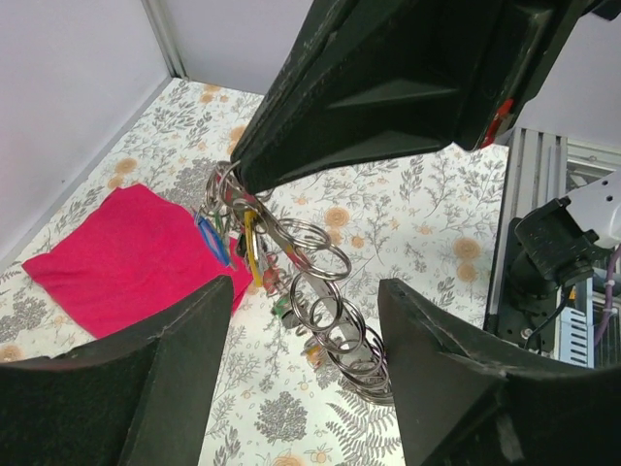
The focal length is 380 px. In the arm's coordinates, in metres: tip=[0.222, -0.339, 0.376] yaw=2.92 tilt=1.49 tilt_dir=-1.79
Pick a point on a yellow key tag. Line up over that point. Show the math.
Yellow key tag: at (248, 217)
Where the gripper would land: (319, 428)
Gap right in the picture: about -0.019 m
Gap up in the picture: about 0.016 m
Picture right, in the arm's axes = (cos(yaw), sin(yaw)) = (cos(2.92), sin(2.92)) = (-0.976, 0.220)
Picture up, in the arm's axes = (-sin(yaw), cos(yaw)) = (-0.220, -0.976)
Move = gap right * picture right + gap up * picture up = -0.019 * (-0.976, 0.220) + 0.016 * (-0.220, -0.976) = (0.015, -0.020) m
Goal = tip + move = (0.222, -0.339) + (0.015, -0.020) = (0.237, -0.359) m
Length of the move = sqrt(0.015^2 + (-0.020)^2) = 0.025 m
Lined up before moving (within 0.02 m)? 0.025 >= 0.02, so no
